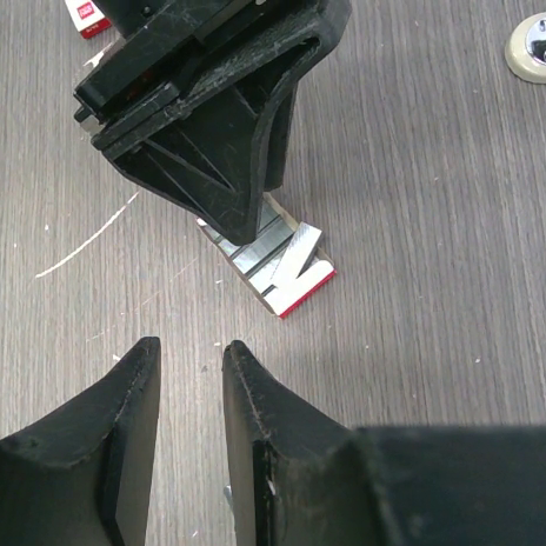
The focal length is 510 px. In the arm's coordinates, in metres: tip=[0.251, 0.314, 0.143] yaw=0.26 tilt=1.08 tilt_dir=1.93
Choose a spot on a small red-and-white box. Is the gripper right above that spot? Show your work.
Small red-and-white box: pixel (95, 24)
Going straight down, the gripper lands at: (232, 368)
Offset right in the picture ≈ -0.082 m
Offset up in the picture ≈ 0.213 m
Picture right, in the arm's axes = (cos(yaw), sin(yaw)) = (cos(0.26), sin(0.26)) = (0.966, 0.257)
Picture up, in the arm's axes = (-sin(yaw), cos(yaw)) = (-0.257, 0.966)
Move = offset right · picture right + offset up · picture up = -0.082 · (0.966, 0.257) + 0.213 · (-0.257, 0.966) = (-0.134, 0.185) m
Goal = tip + move = (0.251, 0.314) + (-0.134, 0.185) = (0.117, 0.499) m
Length of the move = √((-0.134)² + 0.185²) = 0.228 m
Lined up (within 0.02 m)? 0.228 ≥ 0.02, so no
